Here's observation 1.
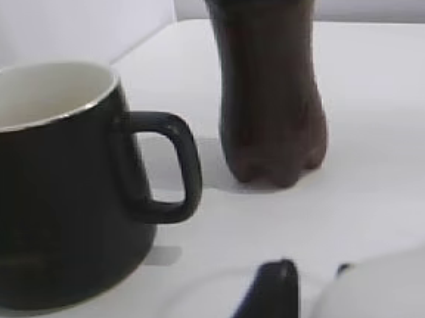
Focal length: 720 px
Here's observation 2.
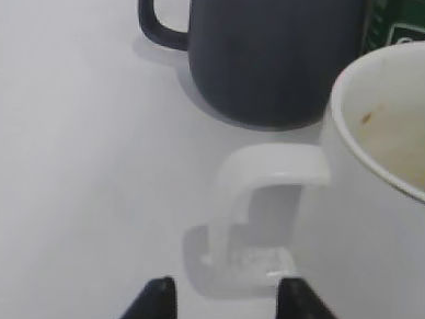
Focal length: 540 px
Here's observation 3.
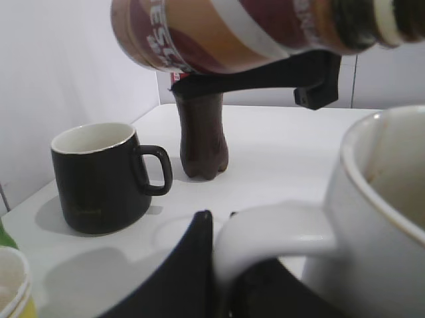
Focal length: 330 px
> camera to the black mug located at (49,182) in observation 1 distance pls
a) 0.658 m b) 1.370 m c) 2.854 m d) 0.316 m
d) 0.316 m
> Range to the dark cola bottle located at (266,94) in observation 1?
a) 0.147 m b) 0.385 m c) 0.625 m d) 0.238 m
b) 0.385 m
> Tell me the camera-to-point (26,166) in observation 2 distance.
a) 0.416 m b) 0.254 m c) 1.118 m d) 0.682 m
b) 0.254 m
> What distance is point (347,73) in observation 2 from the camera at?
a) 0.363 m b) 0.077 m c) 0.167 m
c) 0.167 m
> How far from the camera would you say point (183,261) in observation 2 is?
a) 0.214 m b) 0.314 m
a) 0.214 m
